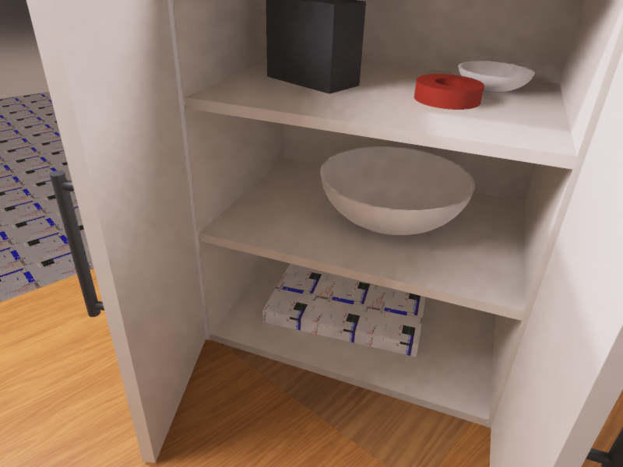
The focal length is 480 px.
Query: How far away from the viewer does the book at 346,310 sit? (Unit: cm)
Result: 69.2 centimetres
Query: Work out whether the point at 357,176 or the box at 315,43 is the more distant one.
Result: The point at 357,176
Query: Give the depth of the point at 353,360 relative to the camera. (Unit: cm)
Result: 64.0 centimetres
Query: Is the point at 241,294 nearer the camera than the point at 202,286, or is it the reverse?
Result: The point at 202,286
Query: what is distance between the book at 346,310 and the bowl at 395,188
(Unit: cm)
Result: 18.6 centimetres
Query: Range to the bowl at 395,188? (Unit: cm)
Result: 68.0 centimetres
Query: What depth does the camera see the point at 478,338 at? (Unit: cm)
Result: 68.2 centimetres
